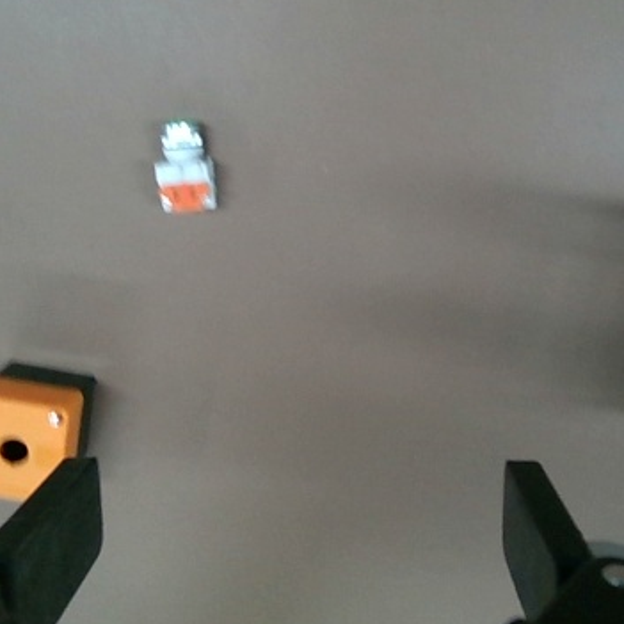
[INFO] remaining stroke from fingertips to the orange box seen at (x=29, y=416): 31.4 cm.
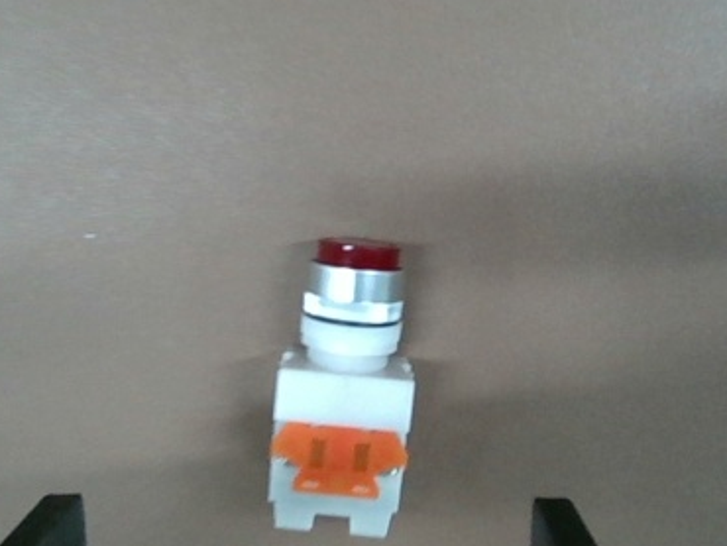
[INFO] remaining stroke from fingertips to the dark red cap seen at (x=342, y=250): 4.8 cm.
